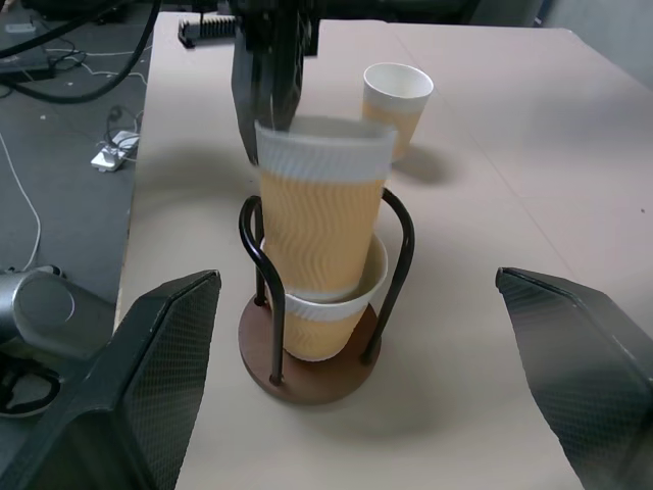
Is the spot at [157, 137] nearer than 80 centimetres to the camera or not? (yes/no)

Yes.

Compute the norm of the vector from the spot at [146, 369] to the spot at [157, 137]. No need to be exact.

42 centimetres.

Tell me the distance from the viewpoint to the spot at [250, 444]. No need to be exact.

24 centimetres.

How much distance separates the camera from the spot at [118, 166]? No need to be exact.

150 centimetres.

For the spot at [481, 192] and the spot at [146, 369], which is farther from the camera?

The spot at [481, 192].

What's the depth of the spot at [136, 262] in this frame? No need to be exact.

32 centimetres.

What depth would a depth sensor at the camera report for the spot at [162, 352]? No need to be exact.

7 centimetres.

